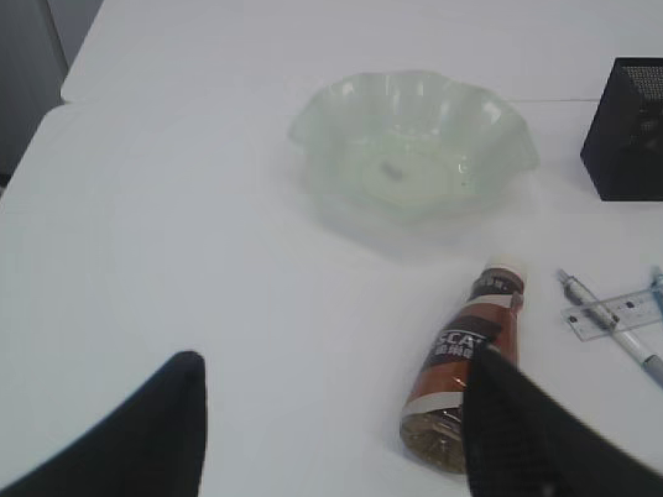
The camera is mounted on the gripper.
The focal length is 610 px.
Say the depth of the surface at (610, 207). 56.9 cm
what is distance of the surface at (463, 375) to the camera 37.6 cm
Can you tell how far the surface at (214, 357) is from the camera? 44.8 cm
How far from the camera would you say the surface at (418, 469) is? 39.5 cm
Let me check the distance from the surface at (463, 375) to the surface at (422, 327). 9.6 cm
